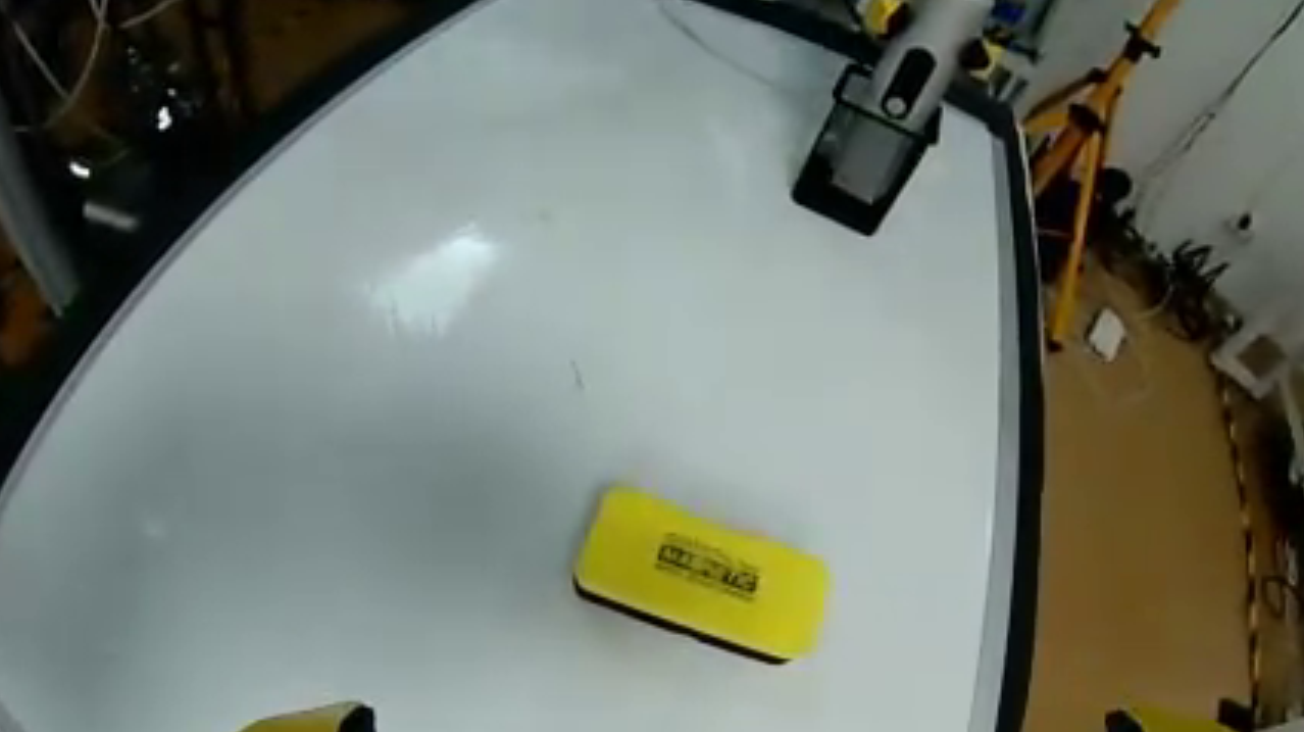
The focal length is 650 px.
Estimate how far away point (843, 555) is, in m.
0.331
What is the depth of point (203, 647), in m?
0.211
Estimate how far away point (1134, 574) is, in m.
1.419
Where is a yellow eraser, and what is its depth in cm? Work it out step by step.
Pixel: (742, 592)
Edge pixels: (589, 536), (819, 621)
Apparent span = √((819 − 589)² + (621 − 536)²) = 245 px
Real span ≈ 11.0 cm
Distance from the camera = focal length × real span ÷ apparent span = 650 × 11.0 ÷ 245 = 29.2 cm
